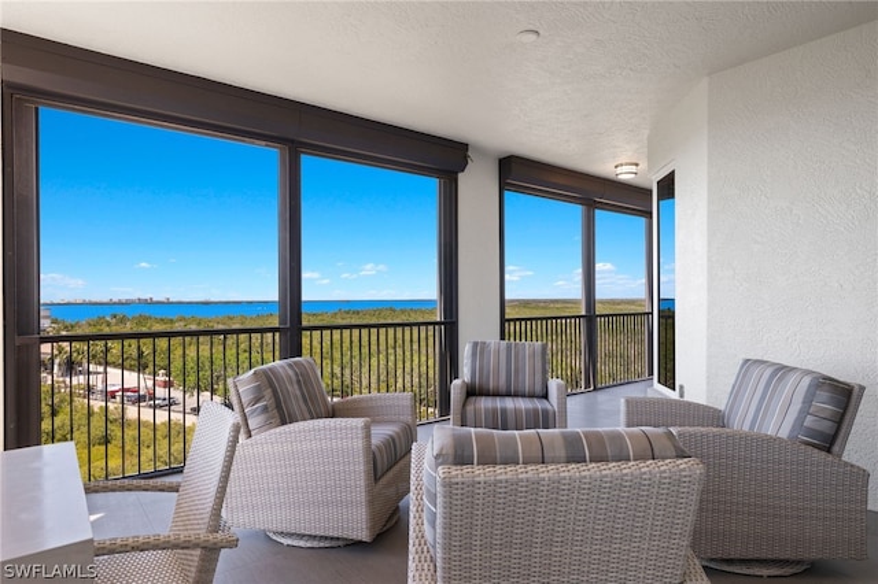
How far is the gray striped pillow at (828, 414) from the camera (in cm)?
201.6
